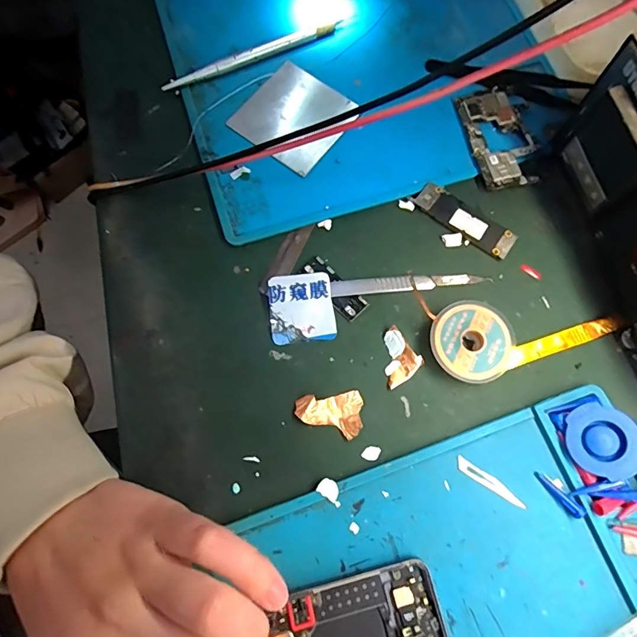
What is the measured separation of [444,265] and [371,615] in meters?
0.191

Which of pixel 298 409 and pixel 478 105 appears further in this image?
pixel 478 105

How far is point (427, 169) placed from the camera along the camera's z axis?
0.920ft

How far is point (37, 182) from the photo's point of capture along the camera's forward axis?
3.497 feet

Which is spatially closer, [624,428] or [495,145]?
[624,428]

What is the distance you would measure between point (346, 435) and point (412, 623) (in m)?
0.090

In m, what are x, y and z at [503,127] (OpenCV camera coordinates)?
(0.122, -0.126, 0.286)

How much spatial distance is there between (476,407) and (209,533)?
15.1 cm

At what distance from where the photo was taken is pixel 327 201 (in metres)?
0.274

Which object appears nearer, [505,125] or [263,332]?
[263,332]

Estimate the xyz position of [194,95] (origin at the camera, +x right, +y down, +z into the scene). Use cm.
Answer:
(-8.4, -15.2, 29.5)

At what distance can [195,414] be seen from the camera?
239mm

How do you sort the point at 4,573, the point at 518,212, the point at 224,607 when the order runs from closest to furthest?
the point at 224,607 → the point at 4,573 → the point at 518,212

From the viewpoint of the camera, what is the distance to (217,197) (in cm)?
27.1

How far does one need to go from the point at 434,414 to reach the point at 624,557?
112 mm

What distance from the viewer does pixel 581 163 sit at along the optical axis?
0.798 feet

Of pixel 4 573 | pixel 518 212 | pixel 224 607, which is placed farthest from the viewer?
pixel 518 212

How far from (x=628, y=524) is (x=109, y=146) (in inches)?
14.67

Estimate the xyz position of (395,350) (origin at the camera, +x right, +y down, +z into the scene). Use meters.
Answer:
(0.044, 0.018, 0.248)

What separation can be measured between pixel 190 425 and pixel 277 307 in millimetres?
81

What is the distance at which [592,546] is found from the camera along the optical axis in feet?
0.716

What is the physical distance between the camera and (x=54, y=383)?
254mm

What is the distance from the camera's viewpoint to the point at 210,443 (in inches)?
9.21
